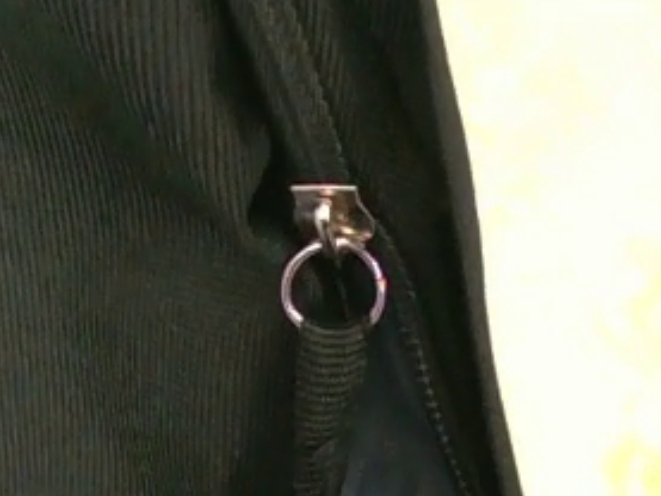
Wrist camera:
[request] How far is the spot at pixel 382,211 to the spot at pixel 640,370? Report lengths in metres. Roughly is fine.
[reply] 0.10 m
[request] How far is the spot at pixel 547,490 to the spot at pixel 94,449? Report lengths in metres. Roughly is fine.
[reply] 0.11 m
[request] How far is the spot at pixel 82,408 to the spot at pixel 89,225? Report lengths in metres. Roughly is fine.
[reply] 0.03 m
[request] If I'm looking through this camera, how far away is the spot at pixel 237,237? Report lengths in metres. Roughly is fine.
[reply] 0.18 m
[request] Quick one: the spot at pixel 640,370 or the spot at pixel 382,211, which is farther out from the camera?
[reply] The spot at pixel 640,370
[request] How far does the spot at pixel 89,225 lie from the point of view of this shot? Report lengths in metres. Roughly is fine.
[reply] 0.18 m
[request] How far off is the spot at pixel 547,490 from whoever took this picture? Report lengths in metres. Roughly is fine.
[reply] 0.24 m
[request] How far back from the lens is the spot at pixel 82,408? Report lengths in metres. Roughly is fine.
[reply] 0.18 m
